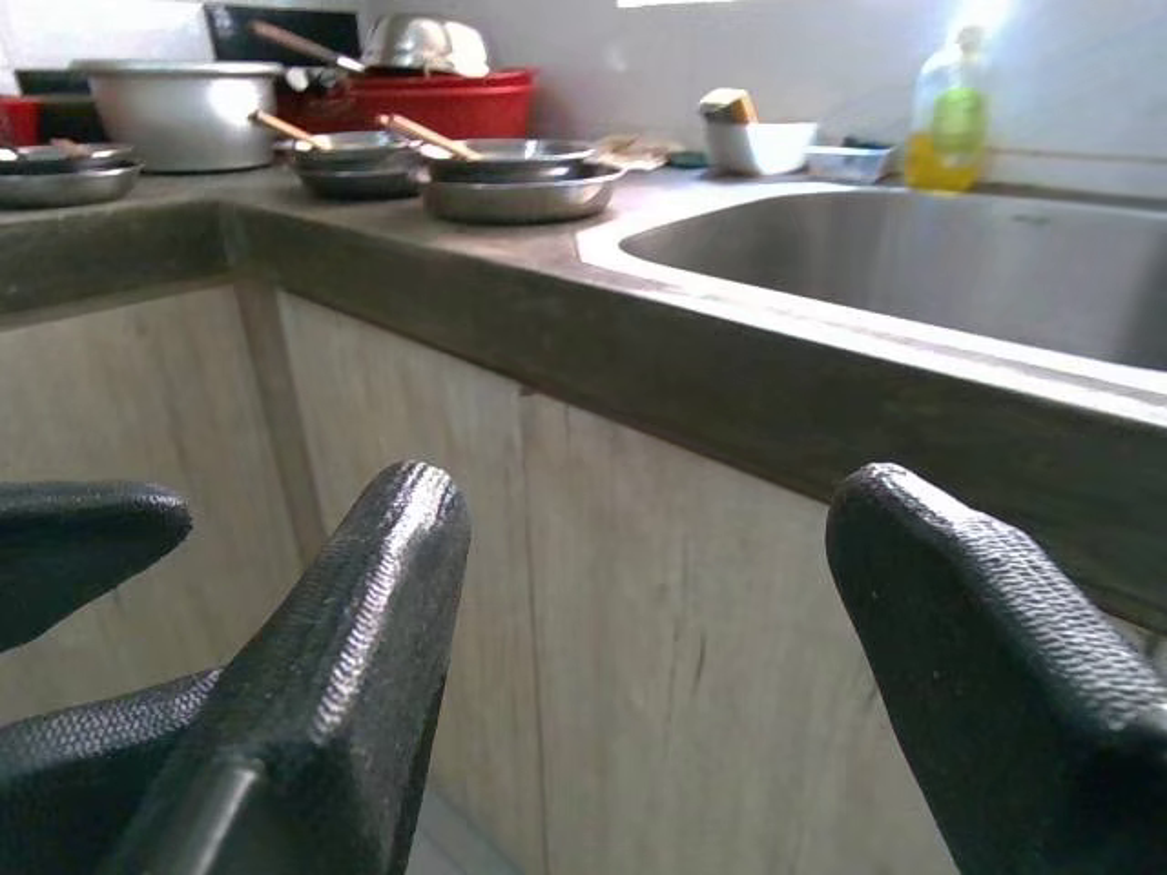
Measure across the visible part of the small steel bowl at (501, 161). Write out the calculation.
True span ~ 12.4 cm
Opposite edges: (427, 161), (584, 161)
Apparent span = 584 - 427 = 157 px
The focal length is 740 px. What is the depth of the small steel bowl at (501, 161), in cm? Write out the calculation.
Depth = focal length * true span / apparent span = 740 * 12.4 / 157 = 58.4 cm
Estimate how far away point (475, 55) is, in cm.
95.2
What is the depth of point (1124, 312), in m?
0.641
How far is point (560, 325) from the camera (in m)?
0.453
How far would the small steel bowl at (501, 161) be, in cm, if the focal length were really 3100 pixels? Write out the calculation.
Depth = focal length * true span / apparent span = 3100 * 12.4 / 157 = 244.8 cm
